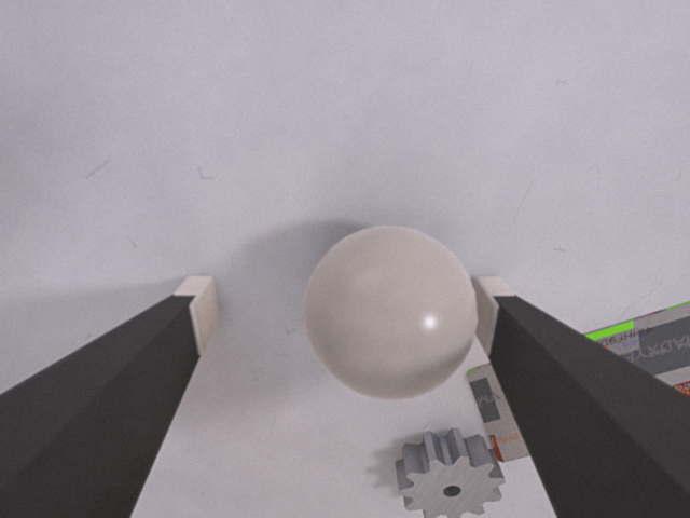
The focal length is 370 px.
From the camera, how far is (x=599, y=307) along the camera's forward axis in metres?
0.120

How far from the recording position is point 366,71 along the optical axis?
9.0 cm

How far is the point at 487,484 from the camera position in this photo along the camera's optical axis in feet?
0.463

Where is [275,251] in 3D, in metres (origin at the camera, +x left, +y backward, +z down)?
(0.021, -0.111, -0.002)

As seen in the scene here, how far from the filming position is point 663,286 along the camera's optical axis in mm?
117

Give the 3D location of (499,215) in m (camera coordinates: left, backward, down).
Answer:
(-0.044, -0.106, -0.012)

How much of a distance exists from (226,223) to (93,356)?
0.156 feet

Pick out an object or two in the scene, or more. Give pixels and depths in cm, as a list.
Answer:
- ball [390,313]: 7.4 cm
- gear [446,469]: 13.7 cm

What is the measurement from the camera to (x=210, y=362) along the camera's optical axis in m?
0.130

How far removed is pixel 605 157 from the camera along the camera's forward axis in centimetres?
9.9

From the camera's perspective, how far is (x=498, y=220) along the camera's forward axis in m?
0.107

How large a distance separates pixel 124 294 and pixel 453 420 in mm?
125

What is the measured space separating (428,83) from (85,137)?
8.9cm

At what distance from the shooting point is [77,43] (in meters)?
0.087

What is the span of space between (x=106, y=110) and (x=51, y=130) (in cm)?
1.6
